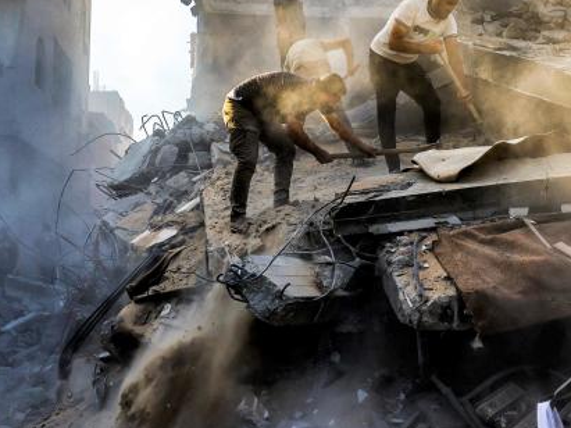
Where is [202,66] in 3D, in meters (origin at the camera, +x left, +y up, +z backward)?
(2.36, 4.27, -21.34)

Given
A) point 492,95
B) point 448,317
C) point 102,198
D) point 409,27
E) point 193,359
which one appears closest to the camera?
point 448,317

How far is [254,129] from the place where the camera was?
6238 mm

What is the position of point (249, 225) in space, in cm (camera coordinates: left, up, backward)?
(28, -8, -628)

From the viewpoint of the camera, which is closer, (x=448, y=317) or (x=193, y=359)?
(x=448, y=317)

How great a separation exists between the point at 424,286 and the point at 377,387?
3.20 ft

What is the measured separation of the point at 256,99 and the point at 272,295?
1.85 meters

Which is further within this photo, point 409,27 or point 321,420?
point 409,27

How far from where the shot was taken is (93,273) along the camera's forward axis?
446 inches

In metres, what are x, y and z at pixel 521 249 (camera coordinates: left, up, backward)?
(-1.55, -0.23, -4.83)

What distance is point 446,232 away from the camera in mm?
5159

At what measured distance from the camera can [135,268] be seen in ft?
26.5

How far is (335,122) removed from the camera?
6255mm

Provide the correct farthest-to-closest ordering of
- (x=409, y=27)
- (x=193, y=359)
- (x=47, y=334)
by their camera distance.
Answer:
(x=47, y=334) > (x=409, y=27) > (x=193, y=359)

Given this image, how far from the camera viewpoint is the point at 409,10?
21.4ft

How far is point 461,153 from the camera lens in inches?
233

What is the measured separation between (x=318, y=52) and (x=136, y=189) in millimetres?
5375

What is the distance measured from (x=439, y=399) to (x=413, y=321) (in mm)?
735

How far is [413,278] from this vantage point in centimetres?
482

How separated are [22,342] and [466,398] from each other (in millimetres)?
7399

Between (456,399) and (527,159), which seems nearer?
(456,399)

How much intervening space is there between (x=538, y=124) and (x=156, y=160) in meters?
6.77

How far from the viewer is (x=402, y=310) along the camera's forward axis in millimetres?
4739
